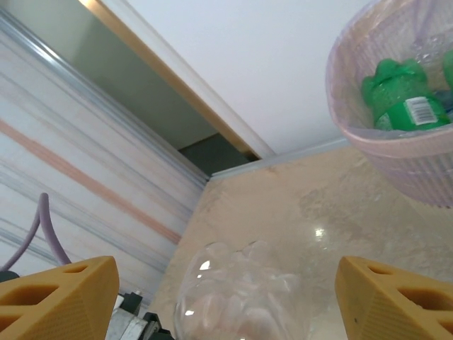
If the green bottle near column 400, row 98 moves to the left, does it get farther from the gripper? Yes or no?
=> no
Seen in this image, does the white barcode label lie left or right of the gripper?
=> right
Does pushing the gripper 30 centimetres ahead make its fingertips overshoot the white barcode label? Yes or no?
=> yes
